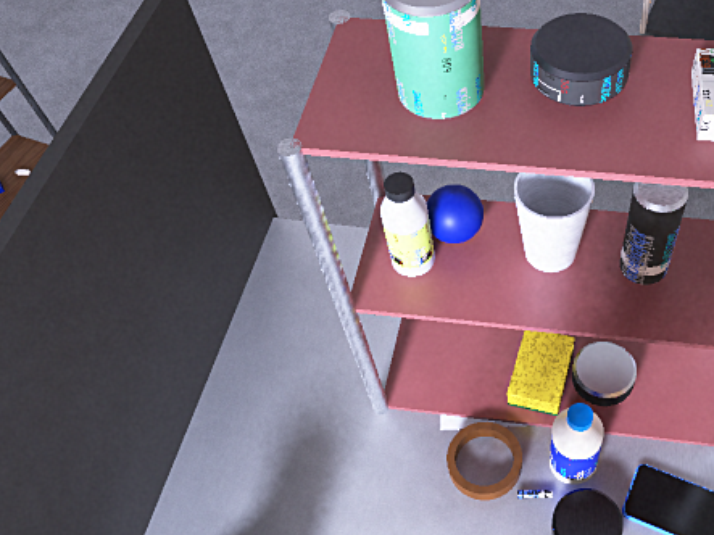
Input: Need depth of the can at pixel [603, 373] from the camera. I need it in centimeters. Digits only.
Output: 98.4
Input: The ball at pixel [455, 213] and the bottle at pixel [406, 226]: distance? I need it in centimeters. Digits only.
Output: 6.8
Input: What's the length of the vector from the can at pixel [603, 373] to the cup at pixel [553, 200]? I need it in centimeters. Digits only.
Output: 28.7
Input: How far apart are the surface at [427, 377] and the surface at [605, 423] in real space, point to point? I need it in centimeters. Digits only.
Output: 25.0
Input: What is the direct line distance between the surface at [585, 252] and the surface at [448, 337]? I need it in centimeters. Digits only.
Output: 30.8
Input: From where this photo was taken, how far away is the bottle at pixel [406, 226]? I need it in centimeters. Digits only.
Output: 79.3
